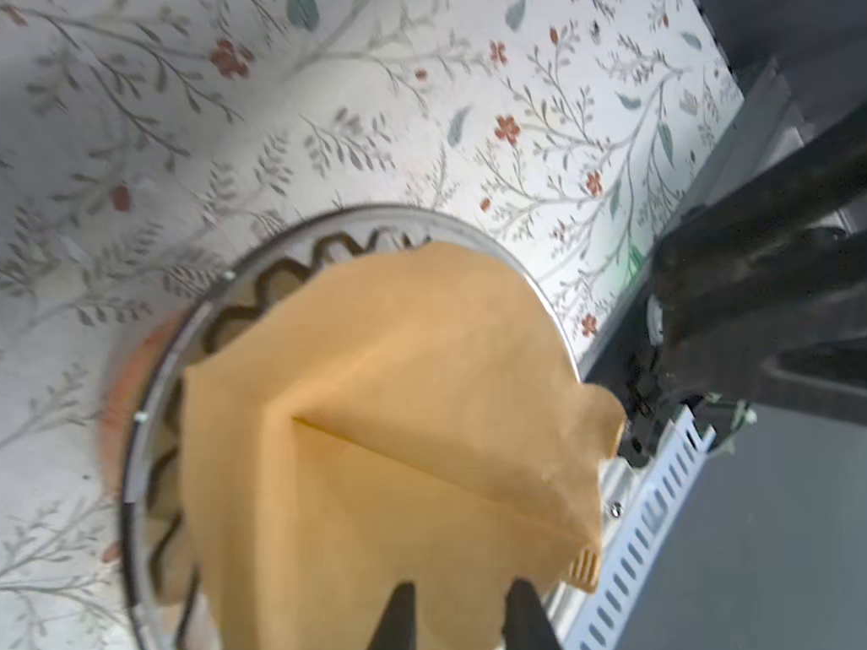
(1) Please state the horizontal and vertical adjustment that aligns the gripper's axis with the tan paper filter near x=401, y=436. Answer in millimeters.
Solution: Left by 16 mm and down by 22 mm
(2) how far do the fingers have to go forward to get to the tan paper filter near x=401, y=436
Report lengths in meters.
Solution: 0.069 m
